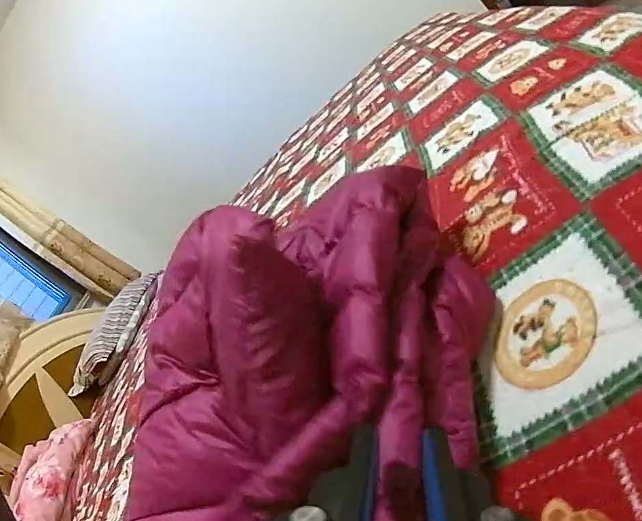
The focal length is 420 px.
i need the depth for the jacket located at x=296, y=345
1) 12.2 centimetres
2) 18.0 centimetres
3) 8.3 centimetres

2

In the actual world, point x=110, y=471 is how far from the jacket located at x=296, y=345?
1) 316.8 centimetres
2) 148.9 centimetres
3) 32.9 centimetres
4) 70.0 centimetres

4

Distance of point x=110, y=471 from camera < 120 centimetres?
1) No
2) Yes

2

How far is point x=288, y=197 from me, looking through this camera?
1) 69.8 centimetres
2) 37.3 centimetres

1

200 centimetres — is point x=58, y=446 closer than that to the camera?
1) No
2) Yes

2

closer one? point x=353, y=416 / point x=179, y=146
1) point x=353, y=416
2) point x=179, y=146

1

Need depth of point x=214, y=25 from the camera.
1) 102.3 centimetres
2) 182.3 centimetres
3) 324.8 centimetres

2

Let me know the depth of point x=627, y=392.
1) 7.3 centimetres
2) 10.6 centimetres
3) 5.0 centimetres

2

